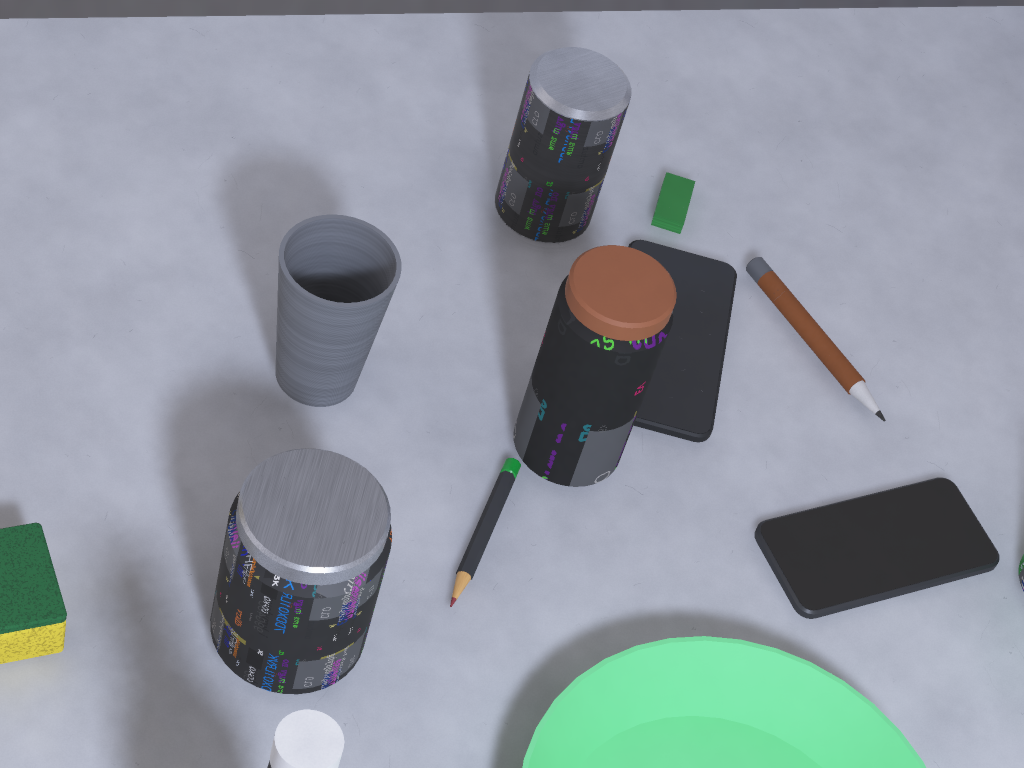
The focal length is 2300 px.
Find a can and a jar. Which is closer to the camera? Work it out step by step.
Can: at (562, 144), depth: about 144.7 cm
Jar: at (594, 365), depth: about 130.4 cm
Depths: 130.4 < 144.7
Answer: jar
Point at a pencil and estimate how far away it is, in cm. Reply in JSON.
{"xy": [485, 526], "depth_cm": 135.2}
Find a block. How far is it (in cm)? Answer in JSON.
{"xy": [673, 203], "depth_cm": 155.4}
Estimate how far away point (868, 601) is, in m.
1.380
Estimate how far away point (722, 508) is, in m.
1.409
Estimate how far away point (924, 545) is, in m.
1.412
